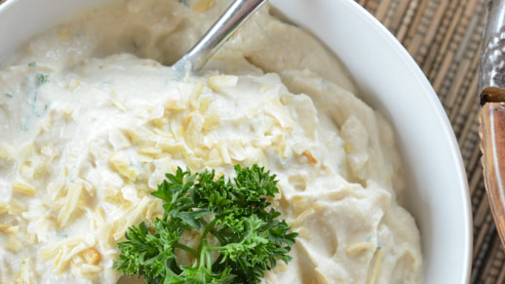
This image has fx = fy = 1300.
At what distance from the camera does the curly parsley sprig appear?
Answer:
38.3 cm or so.
